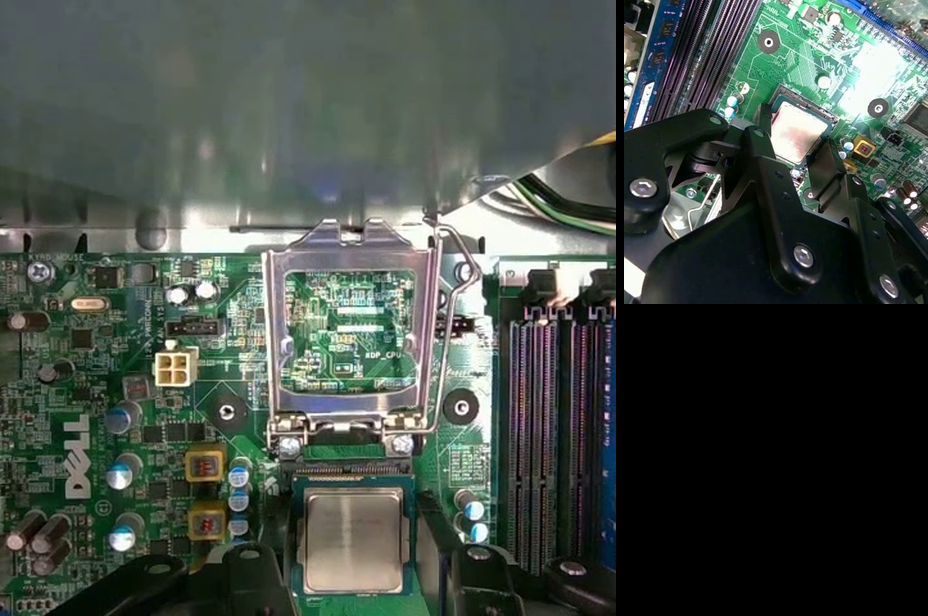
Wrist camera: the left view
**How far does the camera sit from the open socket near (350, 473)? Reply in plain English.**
It's roughly 15.4 cm from the lens.

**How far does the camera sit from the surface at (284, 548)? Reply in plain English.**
It's roughly 12.0 cm from the lens.

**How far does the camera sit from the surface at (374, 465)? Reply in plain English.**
It's roughly 15.6 cm from the lens.

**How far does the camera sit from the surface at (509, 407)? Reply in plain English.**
It's roughly 16.1 cm from the lens.

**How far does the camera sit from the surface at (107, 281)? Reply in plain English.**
It's roughly 15.8 cm from the lens.

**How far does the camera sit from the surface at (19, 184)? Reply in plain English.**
It's roughly 10.1 cm from the lens.

